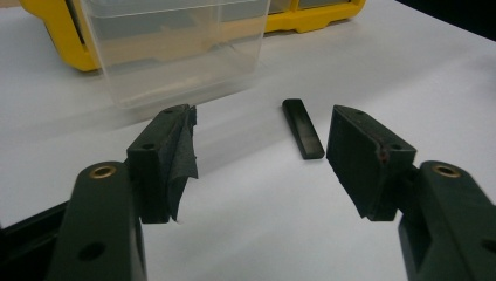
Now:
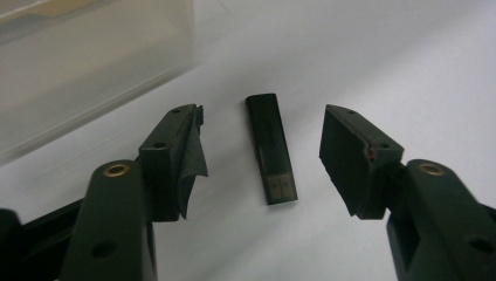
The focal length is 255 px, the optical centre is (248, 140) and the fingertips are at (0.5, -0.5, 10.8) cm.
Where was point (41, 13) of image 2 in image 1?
[157, 58]
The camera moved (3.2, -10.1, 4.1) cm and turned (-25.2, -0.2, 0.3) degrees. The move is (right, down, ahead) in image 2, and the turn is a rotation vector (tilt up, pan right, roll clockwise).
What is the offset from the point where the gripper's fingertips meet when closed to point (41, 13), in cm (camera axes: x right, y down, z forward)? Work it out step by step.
Same point in image 1: (157, 58)
Lens distortion: small
Without the rotation = (157, 58) rotated by (25.2, 0.2, -0.3) degrees = (130, -97)
Disparity in y = -97 - 13 = -110 px
Pixels from centre = -97 - 140 = -237 px
Depth = (focal length · move down - pixels from centre · move ahead) / disparity = (255 · (-10.1) - (-237) · 4.1) / (-110) = (-2575.5 - (-971.7)) / (-110) = -1603.8 / (-110) = 14.6 cm
Right of the camera ≈ -12.0 cm
Down from the camera ≈ -7.4 cm
Offset = (right, down, depth) - fingertips = (-12.0, -7.4, 14.6) - (0.5, -0.5, 10.8) = (-12.5, -6.9, 3.8) cm
Between the fingers? no
